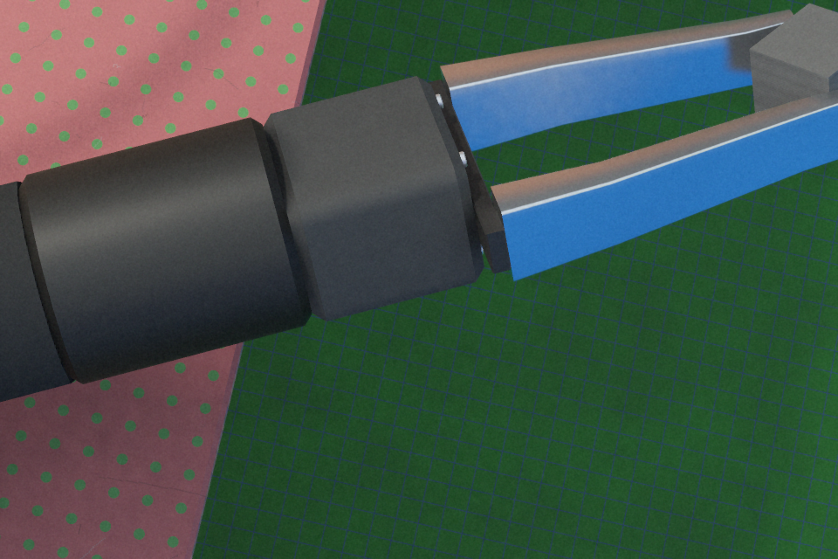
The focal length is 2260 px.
Q: The spot at x=486, y=228 vs the spot at x=828, y=409: is the first one farther from the camera? Format: JSON
A: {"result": false}
Q: The spot at x=621, y=331 vs the block @ x=796, y=58: is the first one farther from the camera? Format: JSON
A: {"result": true}
Q: The spot at x=788, y=375 vs the spot at x=24, y=338: is the first one farther from the camera? Format: JSON
A: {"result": true}
Q: What's the range from the camera to the spot at x=756, y=53 (inches)? Roughly is fine. Format: JSON
A: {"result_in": 28}
Q: From where this photo was taken, how far away is the spot at x=124, y=232 (inches)? Roughly is fine. Format: JSON
A: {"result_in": 27}
